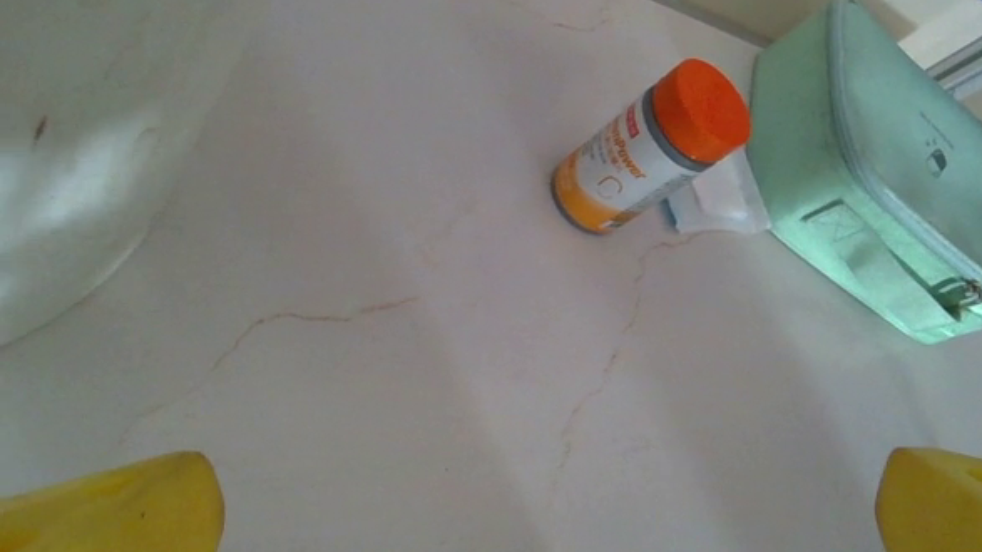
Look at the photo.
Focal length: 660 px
In the camera's view, would moving the gripper a little to the right bring it sideways nearer to the orange-capped jar? Return JSON.
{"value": "yes"}
Poking the orange-capped jar so it moves toward the image's vertical centre line: right or left side? Return JSON.
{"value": "right"}
